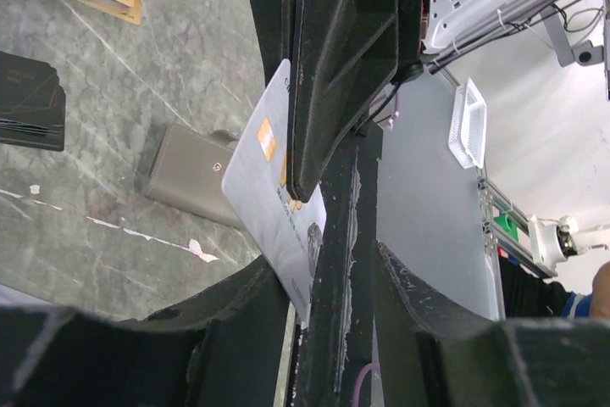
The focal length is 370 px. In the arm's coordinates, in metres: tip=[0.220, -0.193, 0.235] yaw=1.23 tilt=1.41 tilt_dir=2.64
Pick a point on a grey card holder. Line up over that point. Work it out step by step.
Grey card holder: pixel (191, 158)
Going straight down, the gripper lands at: (318, 253)
Error right in the picture ≈ 0.001 m
Error up in the picture ≈ 0.138 m
Picture right, in the arm's axes = (cos(yaw), sin(yaw)) = (cos(1.23), sin(1.23)) = (0.334, 0.942)
Picture up, in the arm's axes = (-sin(yaw), cos(yaw)) = (-0.942, 0.334)
Move = error right × picture right + error up × picture up = 0.001 × (0.334, 0.942) + 0.138 × (-0.942, 0.334) = (-0.130, 0.047) m
New position = tip + move = (0.220, -0.193) + (-0.130, 0.047) = (0.090, -0.146) m
Distance to move = √((-0.130)² + 0.047²) = 0.138 m
Lined up already (within 0.02 m)? 0.138 ≥ 0.02, so no
